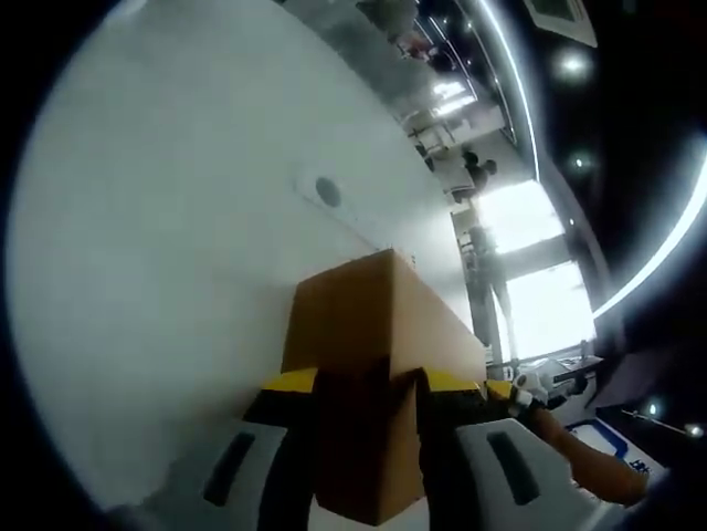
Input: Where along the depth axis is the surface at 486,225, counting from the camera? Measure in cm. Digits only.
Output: 437.3
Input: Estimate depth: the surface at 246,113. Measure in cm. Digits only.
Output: 18.8
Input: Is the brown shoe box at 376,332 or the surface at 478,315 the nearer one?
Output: brown shoe box at 376,332
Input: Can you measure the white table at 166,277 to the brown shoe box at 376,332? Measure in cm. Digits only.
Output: 13.4
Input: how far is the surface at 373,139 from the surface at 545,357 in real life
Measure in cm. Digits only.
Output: 182.1
